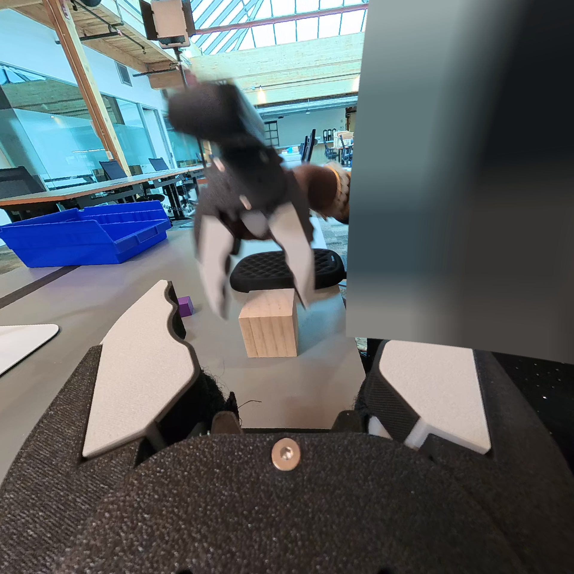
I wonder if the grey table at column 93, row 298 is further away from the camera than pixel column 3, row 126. no
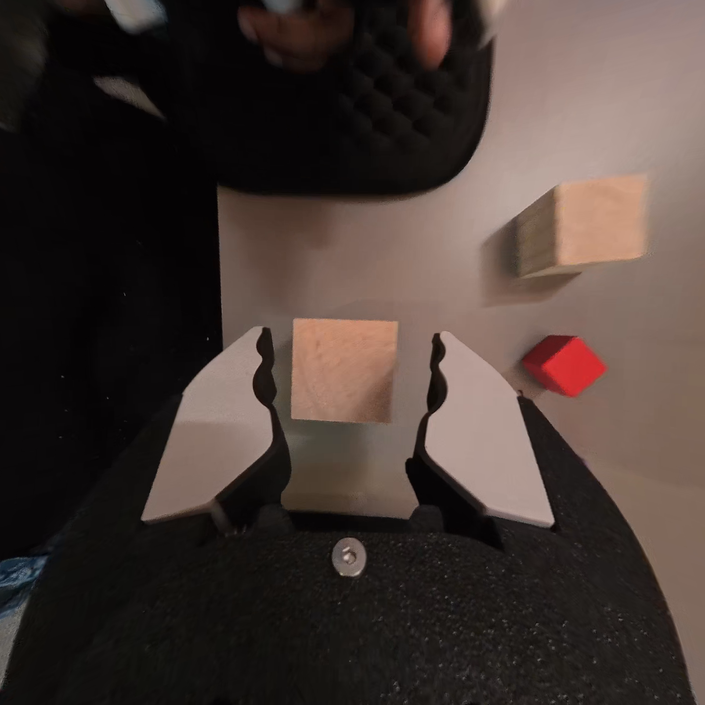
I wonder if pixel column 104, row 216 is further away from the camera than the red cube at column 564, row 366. yes
